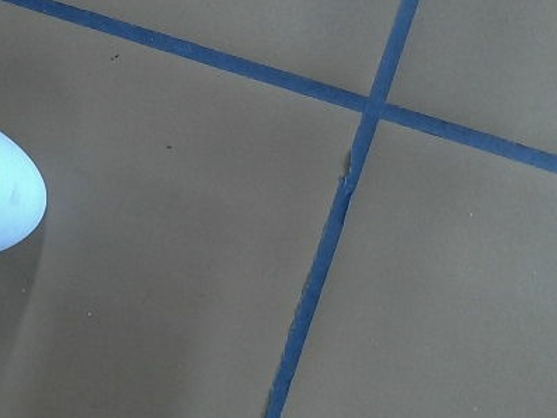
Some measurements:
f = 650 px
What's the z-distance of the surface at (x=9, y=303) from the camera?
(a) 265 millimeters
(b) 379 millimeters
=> b
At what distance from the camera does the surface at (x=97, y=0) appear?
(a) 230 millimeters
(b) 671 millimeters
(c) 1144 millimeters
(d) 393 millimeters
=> d
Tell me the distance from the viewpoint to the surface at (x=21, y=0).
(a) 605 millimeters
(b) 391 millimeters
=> b
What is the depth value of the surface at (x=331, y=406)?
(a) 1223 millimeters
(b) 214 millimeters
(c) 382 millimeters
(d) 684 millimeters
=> c
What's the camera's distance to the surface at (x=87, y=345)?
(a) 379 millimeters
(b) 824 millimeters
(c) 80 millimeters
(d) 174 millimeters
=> a
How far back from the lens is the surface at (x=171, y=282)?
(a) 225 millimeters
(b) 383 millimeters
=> b
